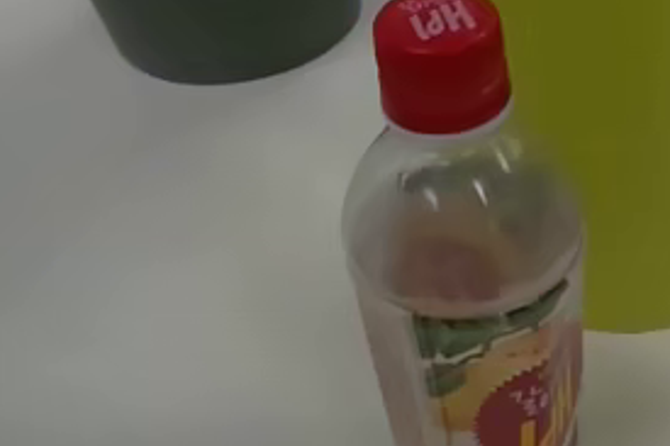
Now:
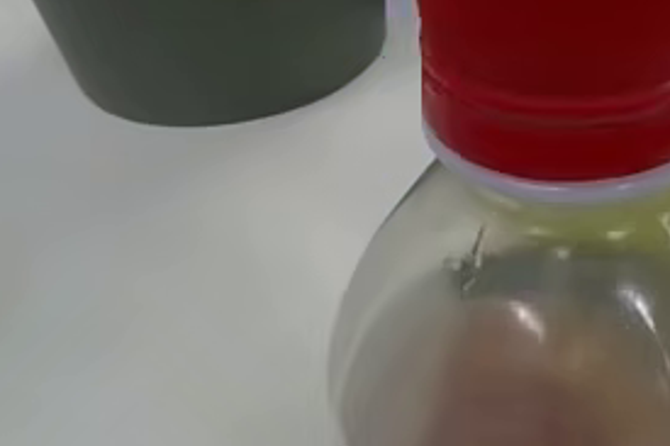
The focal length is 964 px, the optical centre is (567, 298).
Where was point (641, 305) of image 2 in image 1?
[477, 186]
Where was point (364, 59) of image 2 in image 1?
[345, 26]
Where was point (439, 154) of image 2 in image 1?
[389, 123]
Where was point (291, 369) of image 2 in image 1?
[302, 261]
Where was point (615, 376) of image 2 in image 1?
[467, 216]
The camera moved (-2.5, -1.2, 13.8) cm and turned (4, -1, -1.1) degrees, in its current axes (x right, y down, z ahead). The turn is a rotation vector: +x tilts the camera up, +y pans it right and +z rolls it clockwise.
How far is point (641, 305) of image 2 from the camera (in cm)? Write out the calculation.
Same point in image 1: (477, 186)
Lens distortion: small
With the camera's turn undone = (477, 186) rotated by (-4, 1, 1.1) degrees = (496, 252)
Disparity in x = 496 − 641 = -145 px
Pixels from centre = 496 − 567 = -71 px
Depth = (focal length × move right − pixels from centre × move ahead) ÷ disparity = (964 × (-2.5) − (-71) × 13.8) ÷ (-145) = (-2410 − (-979.8)) ÷ (-145) = -1430.2 ÷ (-145) = 9.9 cm
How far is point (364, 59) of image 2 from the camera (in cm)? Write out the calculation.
Same point in image 1: (345, 26)
Lens distortion: small
With the camera's turn undone = (345, 26) rotated by (-4, 1, 1.1) degrees = (371, 94)
Disparity in y = 94 − 59 = 35 px
Pixels from centre = 94 − 298 = -204 px
Depth = (focal length × move down − pixels from centre × move ahead) ÷ disparity = (964 × (-1.2) − (-204) × 13.8) ÷ 35 = (-1156.8 − (-2815.2)) ÷ 35 = 1658.4 ÷ 35 = 47.4 cm
